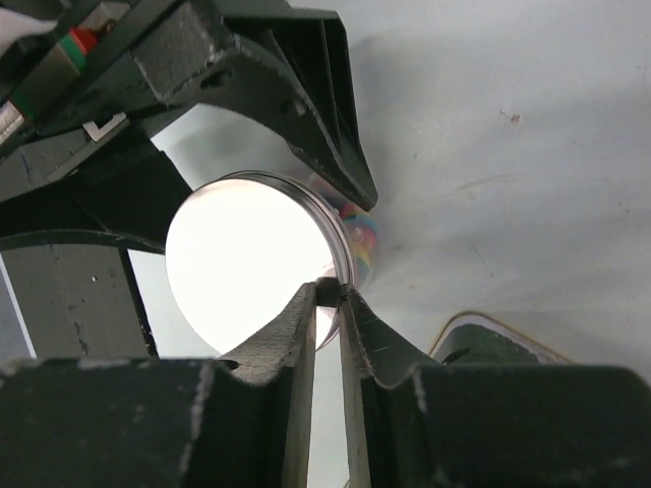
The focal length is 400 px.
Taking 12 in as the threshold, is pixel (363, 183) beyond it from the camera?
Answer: no
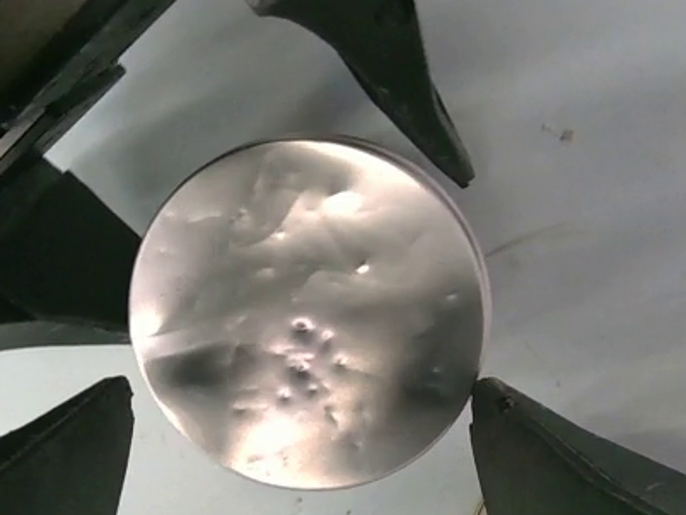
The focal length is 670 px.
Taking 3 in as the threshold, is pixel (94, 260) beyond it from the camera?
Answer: yes
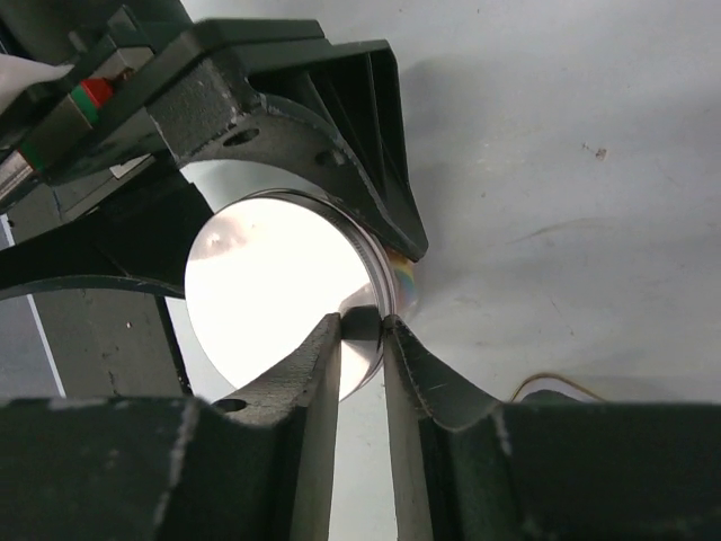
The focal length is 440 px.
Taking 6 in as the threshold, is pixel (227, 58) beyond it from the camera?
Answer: no
